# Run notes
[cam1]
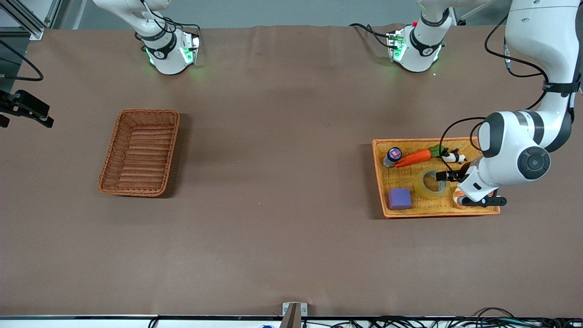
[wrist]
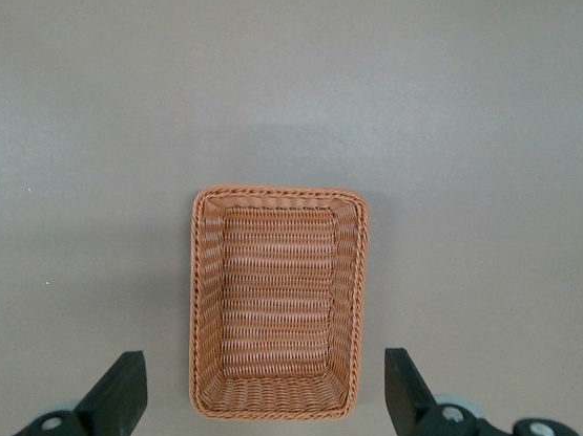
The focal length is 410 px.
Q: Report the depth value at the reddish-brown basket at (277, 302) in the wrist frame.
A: It's about 24.9 inches away.
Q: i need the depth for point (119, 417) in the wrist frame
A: Somewhere near 5.0 inches.
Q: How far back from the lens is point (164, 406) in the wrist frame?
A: 25.3 inches or so.
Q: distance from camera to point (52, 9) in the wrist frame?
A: Around 22.5 inches.
